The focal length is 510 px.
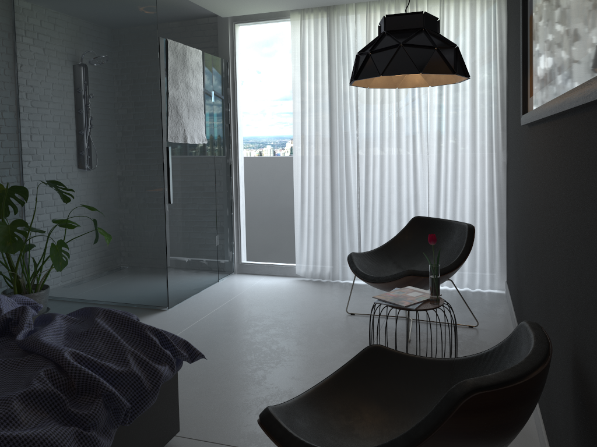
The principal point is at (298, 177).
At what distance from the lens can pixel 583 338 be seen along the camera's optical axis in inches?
53.4

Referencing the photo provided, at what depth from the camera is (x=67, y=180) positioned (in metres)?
4.24

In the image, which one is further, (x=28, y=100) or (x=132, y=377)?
(x=28, y=100)

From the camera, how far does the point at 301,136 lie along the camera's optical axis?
4696mm

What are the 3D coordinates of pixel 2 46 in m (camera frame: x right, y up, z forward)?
(-2.42, 1.08, 4.21)

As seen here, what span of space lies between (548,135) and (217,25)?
384 centimetres

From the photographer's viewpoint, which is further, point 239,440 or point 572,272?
point 239,440

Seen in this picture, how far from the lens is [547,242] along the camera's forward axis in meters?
1.99

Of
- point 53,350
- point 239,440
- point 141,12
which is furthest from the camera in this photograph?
point 141,12

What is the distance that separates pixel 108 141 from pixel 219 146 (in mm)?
1067

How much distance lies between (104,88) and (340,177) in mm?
2122

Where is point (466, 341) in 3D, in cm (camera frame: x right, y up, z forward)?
(106, -103, 325)

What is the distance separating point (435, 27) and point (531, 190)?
94 cm

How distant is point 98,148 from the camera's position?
4.12 m

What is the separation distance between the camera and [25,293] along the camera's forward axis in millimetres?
3610

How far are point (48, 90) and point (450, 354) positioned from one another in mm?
3637

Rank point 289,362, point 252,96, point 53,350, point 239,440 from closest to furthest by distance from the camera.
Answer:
point 53,350 → point 239,440 → point 289,362 → point 252,96

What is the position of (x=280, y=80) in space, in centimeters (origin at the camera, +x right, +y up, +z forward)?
(-18, 93, 492)

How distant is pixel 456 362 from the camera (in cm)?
185

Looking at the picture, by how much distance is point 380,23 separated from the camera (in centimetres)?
266

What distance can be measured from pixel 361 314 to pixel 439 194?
1.27 m

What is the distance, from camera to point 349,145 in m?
4.64

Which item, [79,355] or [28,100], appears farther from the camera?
[28,100]
